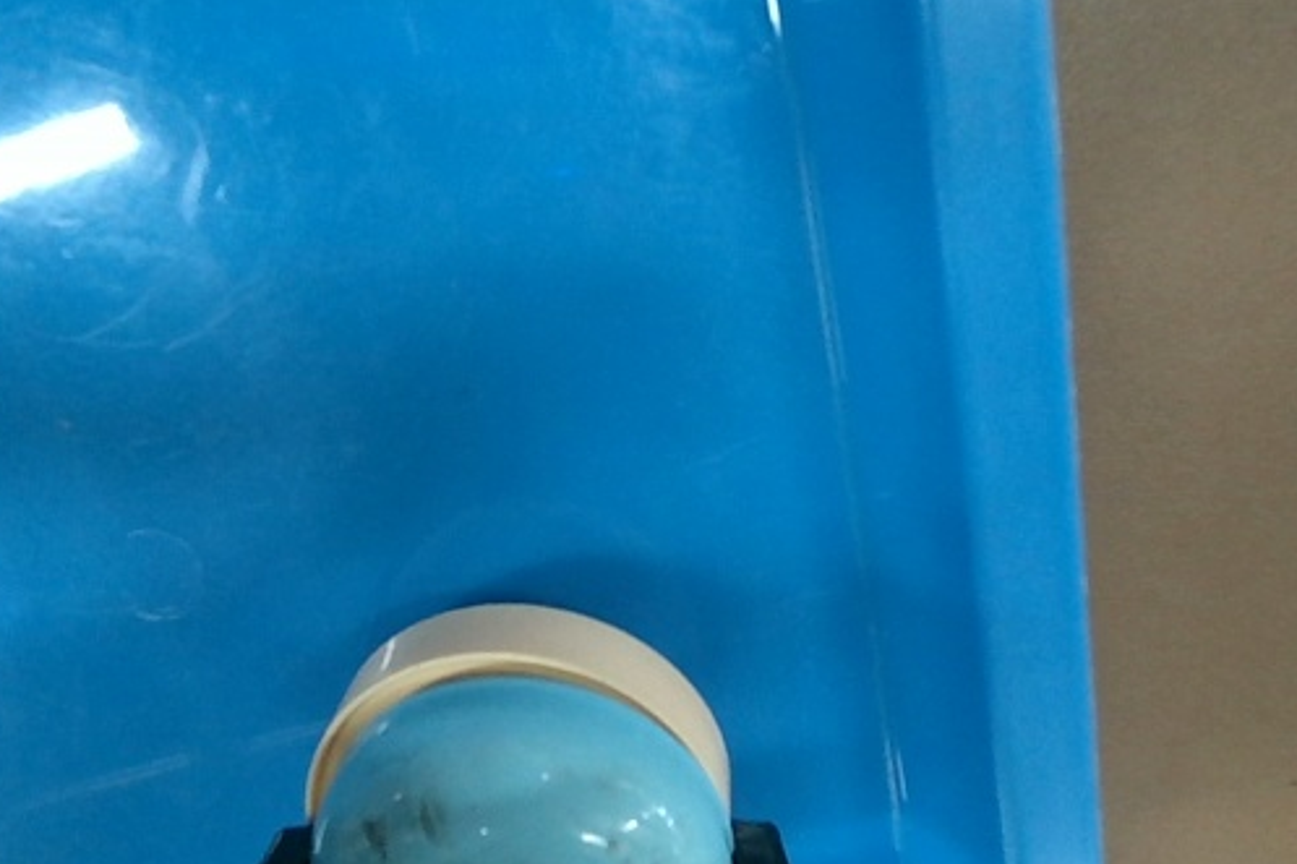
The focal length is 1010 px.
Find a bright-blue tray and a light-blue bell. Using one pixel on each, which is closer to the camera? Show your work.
Bright-blue tray: at (536, 262), depth ≈ 14.7 cm
Light-blue bell: at (525, 849), depth ≈ 12.1 cm
Depths: 12.1 < 14.7
Answer: light-blue bell
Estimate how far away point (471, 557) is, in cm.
16.3
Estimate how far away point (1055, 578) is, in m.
0.131
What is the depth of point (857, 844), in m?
0.179
